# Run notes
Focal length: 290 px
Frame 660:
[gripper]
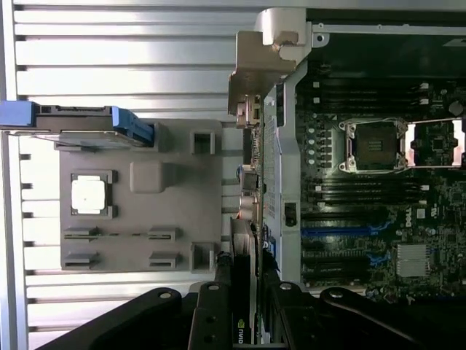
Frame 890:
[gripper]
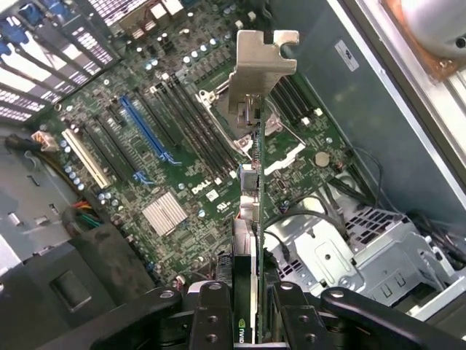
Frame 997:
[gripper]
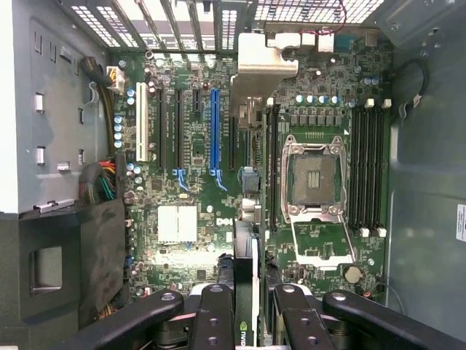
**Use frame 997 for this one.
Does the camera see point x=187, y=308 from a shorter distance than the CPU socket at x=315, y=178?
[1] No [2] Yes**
2

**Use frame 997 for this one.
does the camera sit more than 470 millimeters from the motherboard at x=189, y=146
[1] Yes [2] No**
2

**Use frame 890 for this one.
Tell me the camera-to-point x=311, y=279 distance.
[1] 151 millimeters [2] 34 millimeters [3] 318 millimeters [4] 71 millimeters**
3

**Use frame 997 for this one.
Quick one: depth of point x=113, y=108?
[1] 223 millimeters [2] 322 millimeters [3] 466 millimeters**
2

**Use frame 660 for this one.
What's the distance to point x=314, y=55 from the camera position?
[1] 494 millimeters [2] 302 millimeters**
2

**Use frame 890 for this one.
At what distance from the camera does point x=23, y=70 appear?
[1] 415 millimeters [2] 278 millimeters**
2

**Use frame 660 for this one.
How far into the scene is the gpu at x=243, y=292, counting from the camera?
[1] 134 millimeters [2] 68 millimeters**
1

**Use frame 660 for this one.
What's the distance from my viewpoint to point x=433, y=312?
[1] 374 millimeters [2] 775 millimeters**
1

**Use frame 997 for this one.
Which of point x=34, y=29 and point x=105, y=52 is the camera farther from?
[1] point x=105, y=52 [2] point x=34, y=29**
1

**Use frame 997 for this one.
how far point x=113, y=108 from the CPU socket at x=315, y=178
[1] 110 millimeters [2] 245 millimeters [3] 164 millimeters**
2

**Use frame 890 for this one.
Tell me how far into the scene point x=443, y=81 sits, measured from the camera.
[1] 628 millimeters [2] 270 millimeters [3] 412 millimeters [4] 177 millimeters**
3

